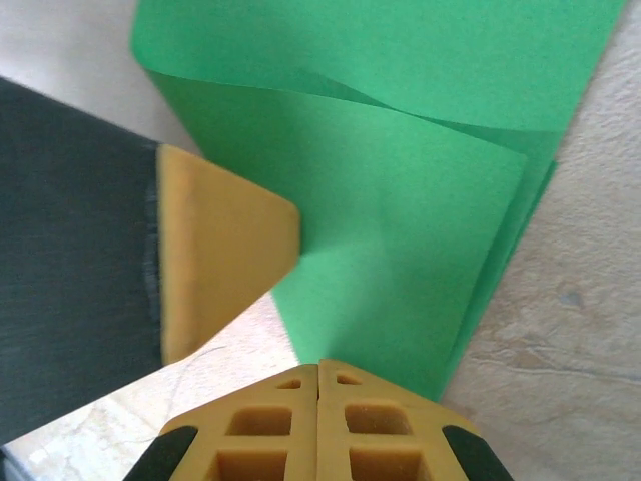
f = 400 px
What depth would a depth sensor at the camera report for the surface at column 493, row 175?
The camera is 6.9 cm from the surface at column 493, row 175.

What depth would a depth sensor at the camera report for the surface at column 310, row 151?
The camera is 8.8 cm from the surface at column 310, row 151.

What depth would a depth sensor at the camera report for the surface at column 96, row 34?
The camera is 12.0 cm from the surface at column 96, row 34.

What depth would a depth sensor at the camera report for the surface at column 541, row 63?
The camera is 6.3 cm from the surface at column 541, row 63.

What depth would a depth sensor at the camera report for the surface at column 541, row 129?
The camera is 6.5 cm from the surface at column 541, row 129.

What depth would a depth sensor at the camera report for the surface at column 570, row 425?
The camera is 7.3 cm from the surface at column 570, row 425.

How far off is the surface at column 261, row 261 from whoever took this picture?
It's about 7.8 cm away.

